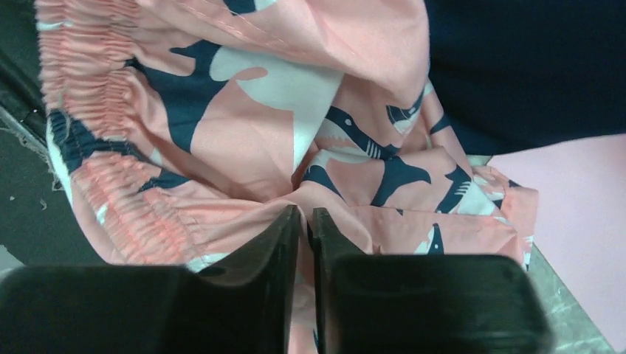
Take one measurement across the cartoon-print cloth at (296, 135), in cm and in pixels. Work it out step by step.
True size ≈ 22.4 cm
Edge pixels: (47, 135), (455, 135)
Apparent size = 455 - 47 = 408 px
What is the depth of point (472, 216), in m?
0.213
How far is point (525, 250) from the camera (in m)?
0.256
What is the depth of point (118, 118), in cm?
13.8
